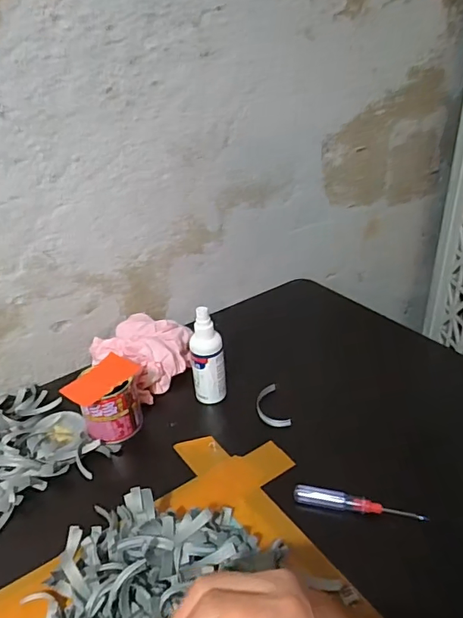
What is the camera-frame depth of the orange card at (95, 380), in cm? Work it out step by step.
Opposite edges: (72, 401), (130, 360)
Physical size across the view ~ 8.2 cm
Apparent size = sqrt((130 - 72)**2 + (401 - 360)**2) = 71 px
Focal length ~ 460 px
Depth = focal length * physical size / apparent size = 460 * 8.2 / 71 = 53.1 cm
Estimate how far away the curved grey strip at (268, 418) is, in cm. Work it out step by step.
Opposite edges: (267, 386), (285, 428)
Physical size across the view ~ 5.6 cm
Apparent size = sqrt((285 - 267)**2 + (428 - 386)**2) = 46 px
Depth = focal length * physical size / apparent size = 460 * 5.6 / 46 = 56.0 cm
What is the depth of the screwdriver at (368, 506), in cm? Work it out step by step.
Opposite edges: (293, 493), (427, 518)
Physical size across the view ~ 13.1 cm
Apparent size = sqrt((427 - 293)**2 + (518 - 493)**2) = 136 px
Depth = focal length * physical size / apparent size = 460 * 13.1 / 136 = 44.3 cm
